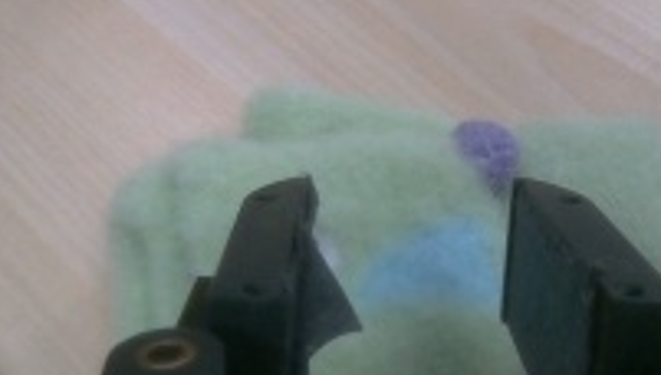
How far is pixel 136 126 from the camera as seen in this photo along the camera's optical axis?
0.557ft

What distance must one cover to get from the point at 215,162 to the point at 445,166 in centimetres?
4.1

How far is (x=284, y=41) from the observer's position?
0.590 ft

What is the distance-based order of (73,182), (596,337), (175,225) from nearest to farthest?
(596,337), (175,225), (73,182)

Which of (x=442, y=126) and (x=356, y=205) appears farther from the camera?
(x=442, y=126)

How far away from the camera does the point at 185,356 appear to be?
0.224 feet

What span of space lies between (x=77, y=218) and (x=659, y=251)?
119mm

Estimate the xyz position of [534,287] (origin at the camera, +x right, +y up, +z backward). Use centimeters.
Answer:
(2.4, -1.2, -8.4)

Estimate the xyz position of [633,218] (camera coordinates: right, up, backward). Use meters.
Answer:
(0.055, -0.006, -0.129)

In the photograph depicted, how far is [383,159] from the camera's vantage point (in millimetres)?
126

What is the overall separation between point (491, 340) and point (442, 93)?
2.91 inches

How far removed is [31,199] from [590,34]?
13.9cm

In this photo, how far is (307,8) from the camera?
18.4cm

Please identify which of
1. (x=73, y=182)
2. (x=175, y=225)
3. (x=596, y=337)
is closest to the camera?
(x=596, y=337)

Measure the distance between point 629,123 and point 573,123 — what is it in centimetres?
1.1

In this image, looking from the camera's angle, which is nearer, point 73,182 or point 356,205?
point 356,205

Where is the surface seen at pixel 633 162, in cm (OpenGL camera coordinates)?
(5.9, 0.5, -13.7)

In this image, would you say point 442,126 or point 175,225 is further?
point 442,126

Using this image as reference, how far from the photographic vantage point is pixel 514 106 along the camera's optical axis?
0.168 metres

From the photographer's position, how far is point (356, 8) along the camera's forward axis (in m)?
0.184

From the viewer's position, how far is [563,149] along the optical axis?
0.460 ft

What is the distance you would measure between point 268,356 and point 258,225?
0.021 metres

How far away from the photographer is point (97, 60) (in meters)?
0.179
